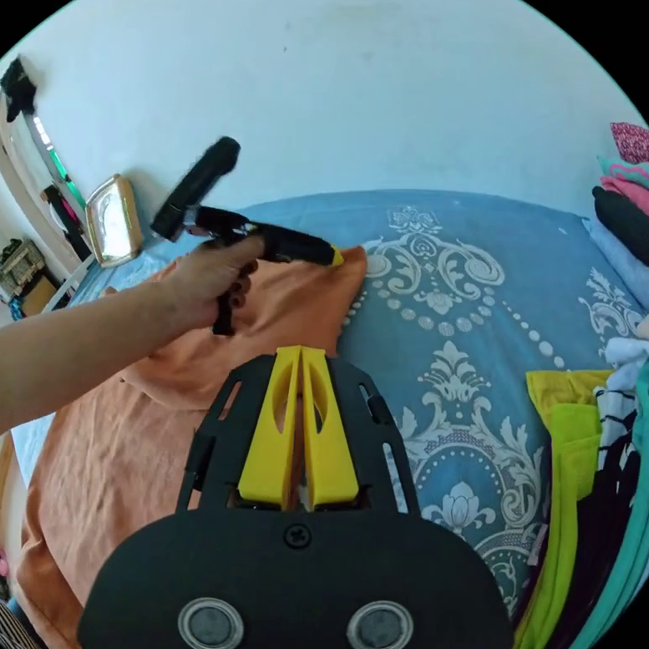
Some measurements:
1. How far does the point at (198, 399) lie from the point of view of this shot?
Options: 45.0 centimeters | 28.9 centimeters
28.9 centimeters
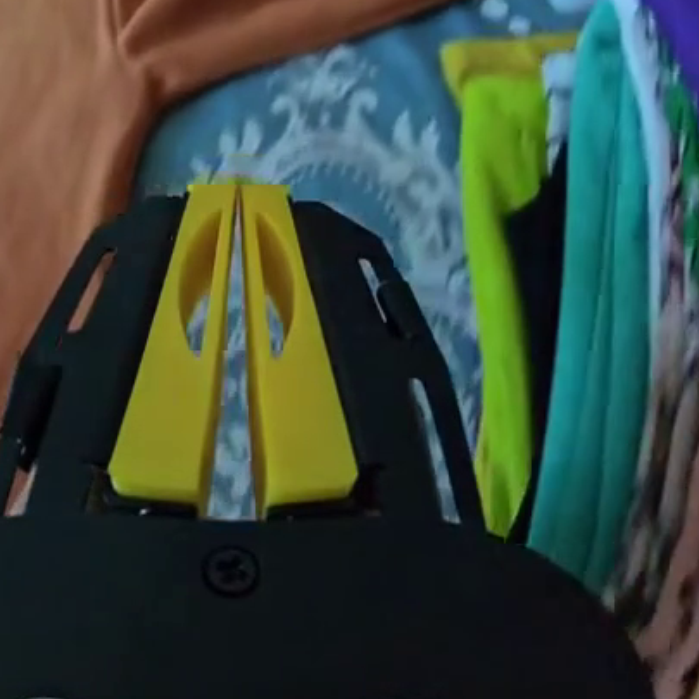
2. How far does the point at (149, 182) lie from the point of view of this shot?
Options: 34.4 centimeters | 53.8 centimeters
34.4 centimeters
